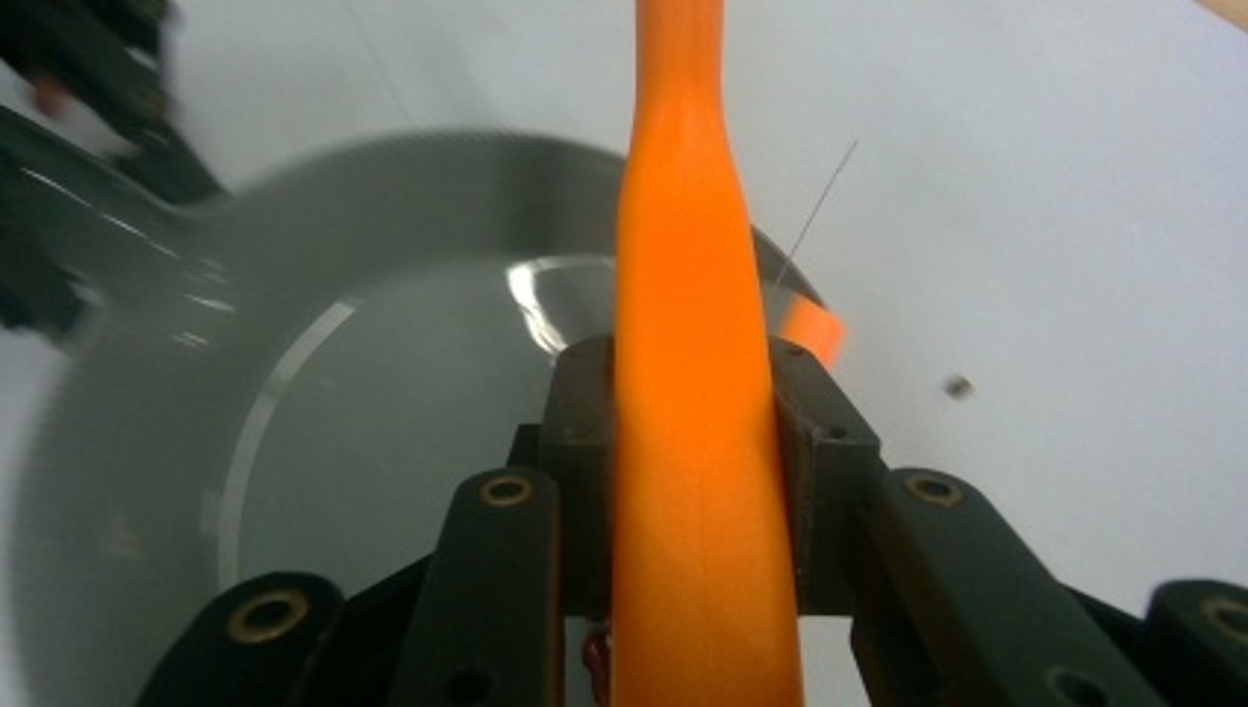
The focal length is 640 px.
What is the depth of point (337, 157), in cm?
15.9
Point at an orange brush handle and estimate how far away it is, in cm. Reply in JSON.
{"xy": [704, 605], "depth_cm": 7.2}
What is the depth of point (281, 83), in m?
0.231
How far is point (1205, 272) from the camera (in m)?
0.192
